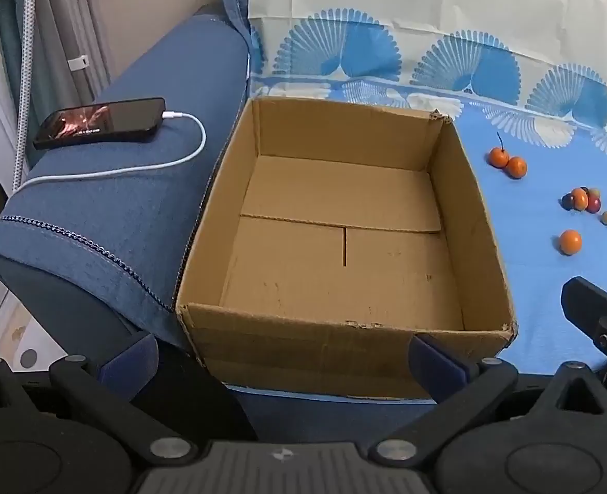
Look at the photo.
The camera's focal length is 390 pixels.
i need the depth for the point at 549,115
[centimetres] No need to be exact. 76 centimetres
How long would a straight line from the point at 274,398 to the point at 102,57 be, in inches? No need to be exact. 41 inches
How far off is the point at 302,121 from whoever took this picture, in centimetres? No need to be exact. 53 centimetres
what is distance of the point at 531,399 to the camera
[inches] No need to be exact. 3 inches
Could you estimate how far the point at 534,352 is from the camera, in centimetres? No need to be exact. 39 centimetres
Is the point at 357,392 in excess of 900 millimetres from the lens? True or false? false
